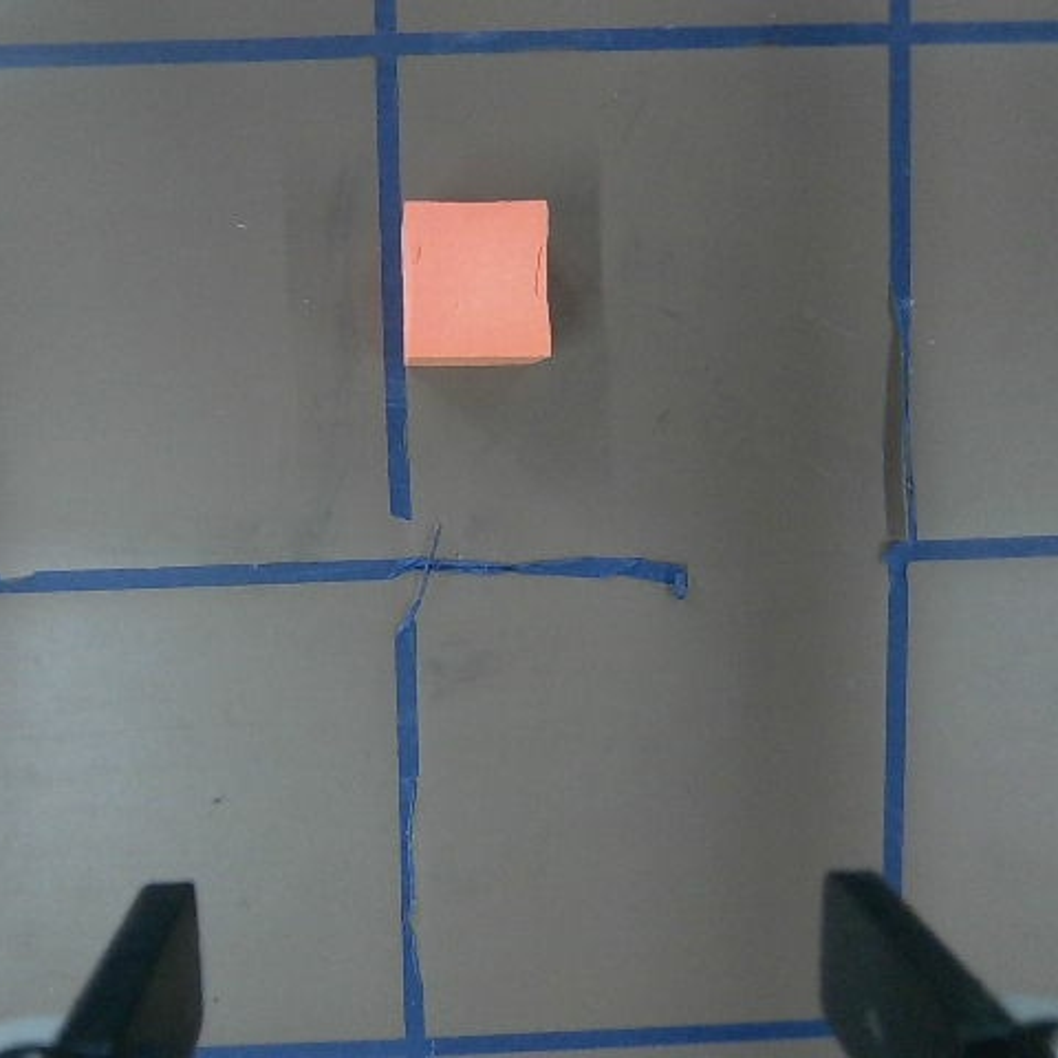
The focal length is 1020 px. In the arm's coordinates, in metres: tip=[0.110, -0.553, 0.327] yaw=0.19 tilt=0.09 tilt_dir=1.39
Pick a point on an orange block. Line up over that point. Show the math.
Orange block: at (474, 254)
Spot straight below the gripper: (437, 640)
Error right in the picture: about 0.016 m
Error up in the picture: about 0.166 m
Picture right, in the arm's axes = (cos(yaw), sin(yaw)) = (cos(0.19), sin(0.19)) = (0.982, 0.189)
Picture up, in the arm's axes = (-sin(yaw), cos(yaw)) = (-0.189, 0.982)
Move = error right * picture right + error up * picture up = 0.016 * (0.982, 0.189) + 0.166 * (-0.189, 0.982) = (-0.016, 0.166) m
Target = tip + move = (0.110, -0.553) + (-0.016, 0.166) = (0.094, -0.387) m
Distance to move = sqrt((-0.016)^2 + 0.166^2) = 0.167 m
Lined up already (within 0.02 m)? 0.167 >= 0.02, so no
